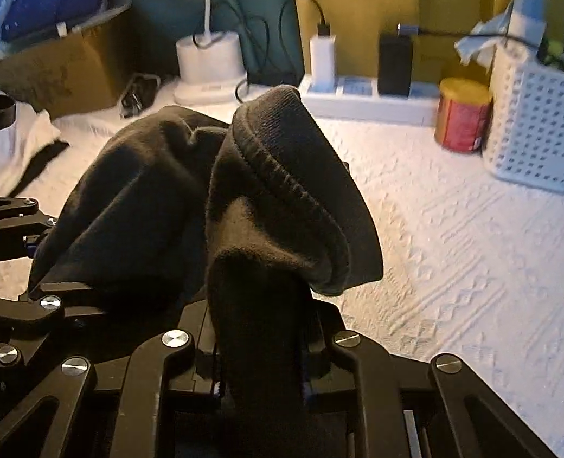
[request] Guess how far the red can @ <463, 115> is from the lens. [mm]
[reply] It's 269 mm away.
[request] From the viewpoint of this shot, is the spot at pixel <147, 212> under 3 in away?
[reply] No
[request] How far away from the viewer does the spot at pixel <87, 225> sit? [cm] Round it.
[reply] It's about 11 cm away.
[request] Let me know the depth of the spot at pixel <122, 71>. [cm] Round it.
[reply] Maybe 44 cm.
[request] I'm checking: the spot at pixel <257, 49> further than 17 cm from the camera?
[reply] Yes
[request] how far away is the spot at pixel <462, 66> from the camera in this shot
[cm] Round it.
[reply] 31 cm, roughly.
